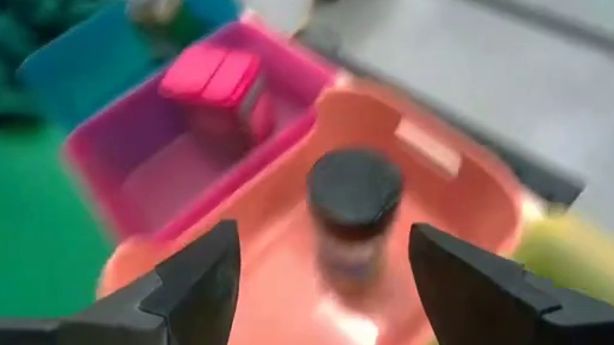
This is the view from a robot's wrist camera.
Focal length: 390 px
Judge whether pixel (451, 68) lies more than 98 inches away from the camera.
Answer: No
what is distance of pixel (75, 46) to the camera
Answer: 14.5 inches
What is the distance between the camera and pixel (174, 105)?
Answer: 13.0 inches
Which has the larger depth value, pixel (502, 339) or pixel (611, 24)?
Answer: Pixel (611, 24)
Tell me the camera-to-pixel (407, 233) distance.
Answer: 10.7 inches
